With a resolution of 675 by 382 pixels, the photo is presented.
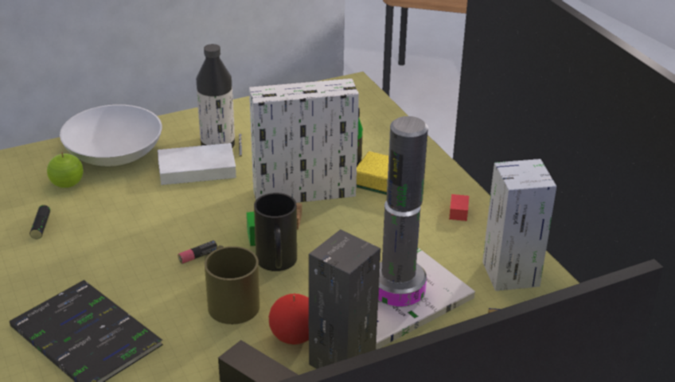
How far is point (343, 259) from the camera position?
1372mm

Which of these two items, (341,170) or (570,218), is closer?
(341,170)

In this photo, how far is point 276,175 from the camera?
5.862 ft

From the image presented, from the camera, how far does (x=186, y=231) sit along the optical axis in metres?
1.757

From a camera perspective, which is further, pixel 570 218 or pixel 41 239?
pixel 570 218

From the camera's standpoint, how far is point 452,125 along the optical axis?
12.356 feet

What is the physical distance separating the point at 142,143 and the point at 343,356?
2.383ft

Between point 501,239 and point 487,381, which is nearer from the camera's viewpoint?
point 487,381

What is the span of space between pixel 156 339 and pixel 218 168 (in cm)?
43.6

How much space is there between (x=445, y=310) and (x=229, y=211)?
17.29 inches

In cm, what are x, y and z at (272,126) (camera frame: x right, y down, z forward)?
(-10.8, -10.7, 172.9)

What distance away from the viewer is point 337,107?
5.686ft

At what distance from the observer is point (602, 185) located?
1974 millimetres

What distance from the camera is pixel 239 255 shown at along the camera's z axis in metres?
1.588

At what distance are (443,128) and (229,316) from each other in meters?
2.294

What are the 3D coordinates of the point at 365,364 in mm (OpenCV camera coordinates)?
(36, 218, 1306)

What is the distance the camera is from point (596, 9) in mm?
4592
